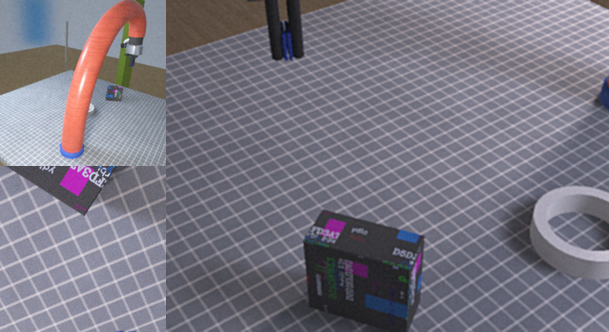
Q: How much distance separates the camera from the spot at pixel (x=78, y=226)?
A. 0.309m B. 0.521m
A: A. 0.309m
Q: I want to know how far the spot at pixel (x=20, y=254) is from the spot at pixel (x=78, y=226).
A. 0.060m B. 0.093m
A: A. 0.060m
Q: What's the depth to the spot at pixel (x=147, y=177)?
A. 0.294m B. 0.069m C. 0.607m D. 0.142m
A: A. 0.294m
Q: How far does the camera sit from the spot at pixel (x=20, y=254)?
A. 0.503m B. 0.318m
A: B. 0.318m
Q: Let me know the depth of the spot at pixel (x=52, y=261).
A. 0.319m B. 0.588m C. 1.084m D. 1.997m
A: A. 0.319m
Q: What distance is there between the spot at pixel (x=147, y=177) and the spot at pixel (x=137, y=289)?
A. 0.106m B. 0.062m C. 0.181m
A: A. 0.106m
